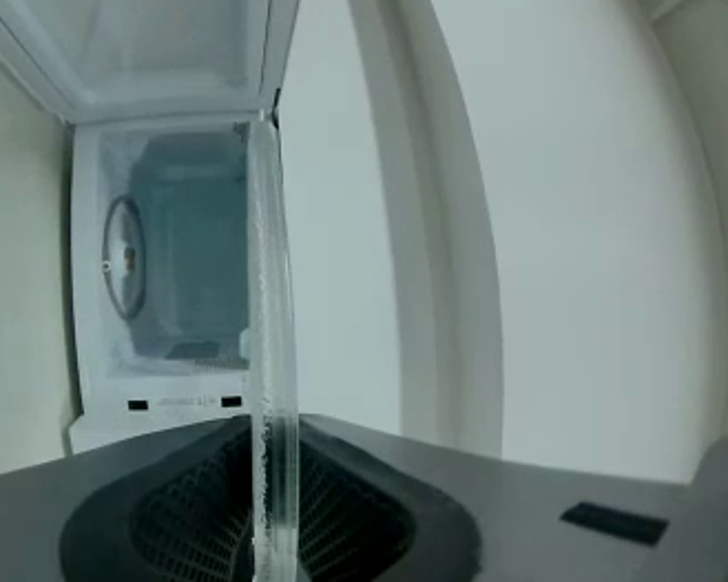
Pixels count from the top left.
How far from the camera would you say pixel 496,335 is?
approximately 73.3 centimeters
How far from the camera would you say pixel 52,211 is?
approximately 24.6 centimeters
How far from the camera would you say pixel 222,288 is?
approximately 57.8 centimeters
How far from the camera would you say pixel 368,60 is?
approximately 83.4 centimeters
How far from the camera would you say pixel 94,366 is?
approximately 28.2 centimeters
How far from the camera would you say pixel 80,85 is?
approximately 19.9 centimeters
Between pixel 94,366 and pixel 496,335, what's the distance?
approximately 72.5 centimeters
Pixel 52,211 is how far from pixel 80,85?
approximately 14.3 centimeters
